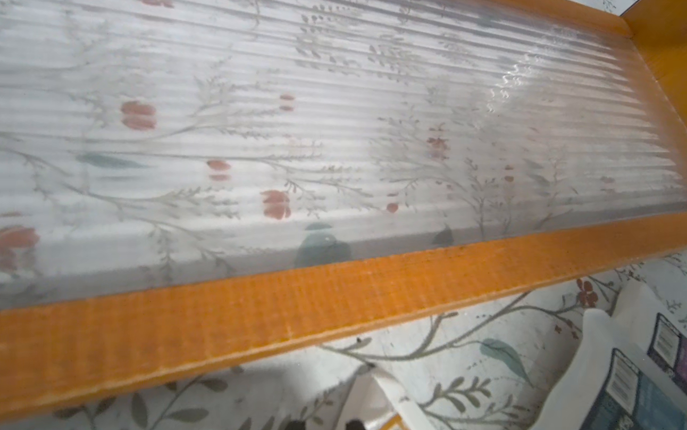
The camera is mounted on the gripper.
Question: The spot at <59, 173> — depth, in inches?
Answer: 4.1 in.

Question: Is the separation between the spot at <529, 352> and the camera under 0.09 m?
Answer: No.

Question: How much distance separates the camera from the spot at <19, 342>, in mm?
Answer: 67 mm.

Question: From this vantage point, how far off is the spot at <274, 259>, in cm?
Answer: 12.2 cm.

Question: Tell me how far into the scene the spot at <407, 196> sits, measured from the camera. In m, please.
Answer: 0.160 m.

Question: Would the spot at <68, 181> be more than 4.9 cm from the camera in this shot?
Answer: Yes.

